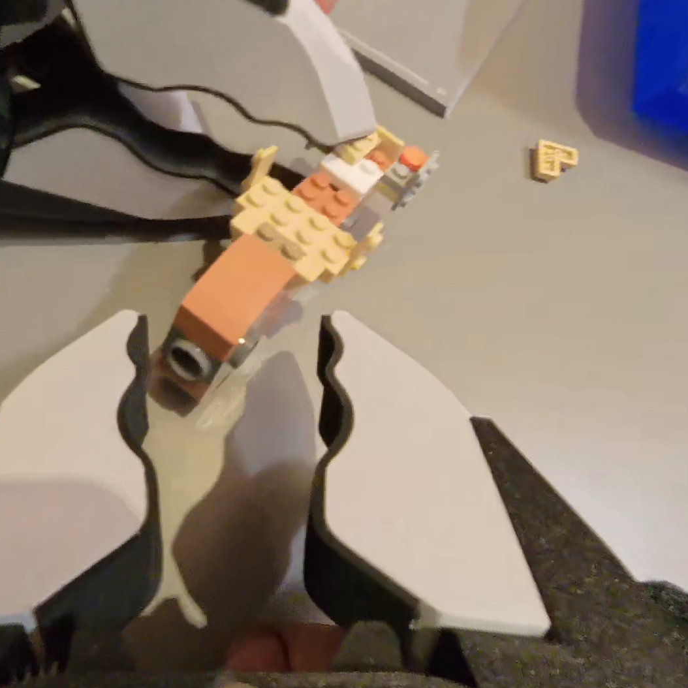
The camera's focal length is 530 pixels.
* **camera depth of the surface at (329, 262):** 137 mm
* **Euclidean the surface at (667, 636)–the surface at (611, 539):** 127 mm
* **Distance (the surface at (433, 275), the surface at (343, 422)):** 111 mm
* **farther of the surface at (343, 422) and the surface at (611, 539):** The surface at (611, 539)
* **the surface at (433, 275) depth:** 198 mm
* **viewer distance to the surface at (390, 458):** 87 mm
